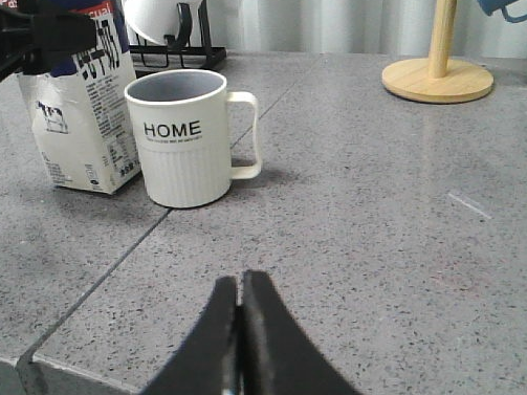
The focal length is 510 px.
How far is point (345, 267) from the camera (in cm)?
35.5
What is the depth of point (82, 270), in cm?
37.5
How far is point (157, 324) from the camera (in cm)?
32.3
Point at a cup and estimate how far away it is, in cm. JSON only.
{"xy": [177, 106], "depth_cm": 38.4}
